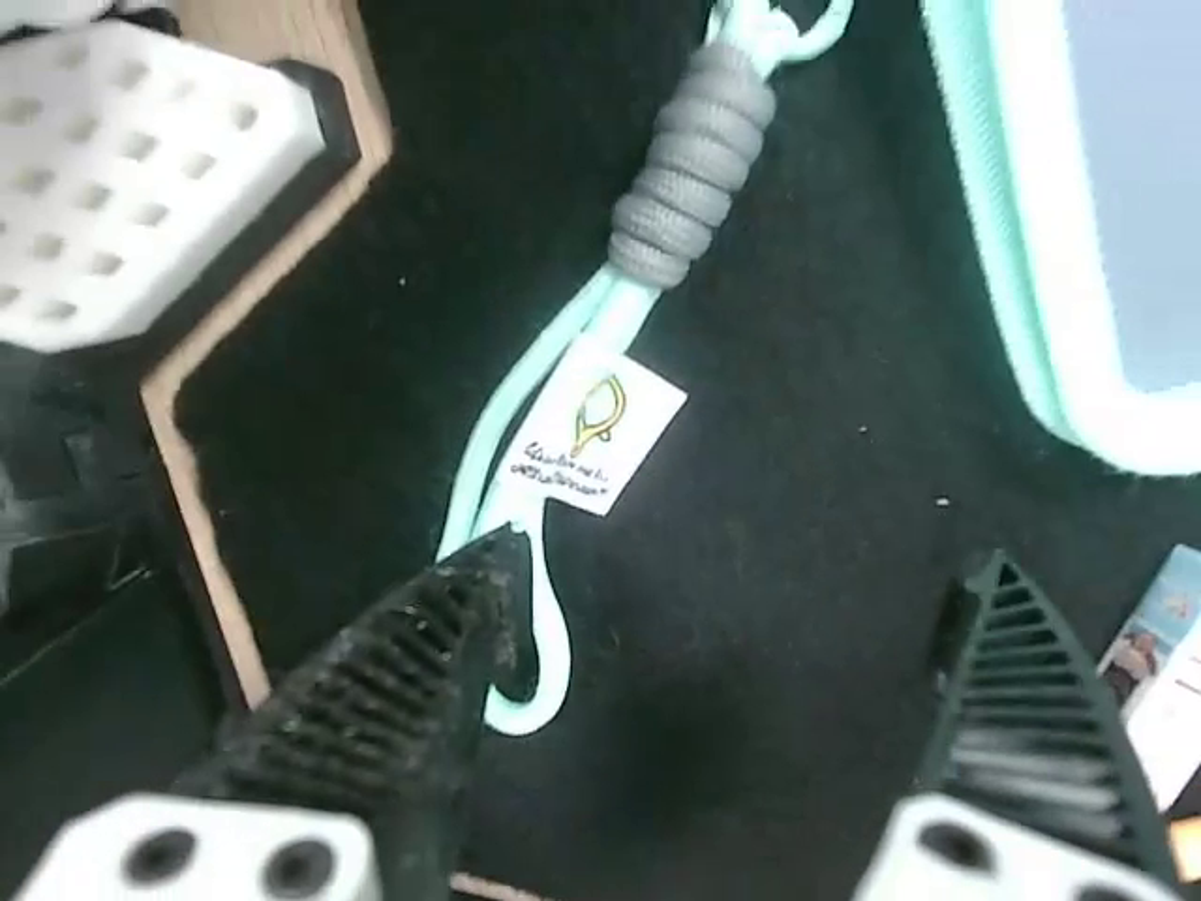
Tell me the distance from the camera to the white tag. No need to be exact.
Maybe 16cm.
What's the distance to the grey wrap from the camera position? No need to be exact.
Looks like 14cm.
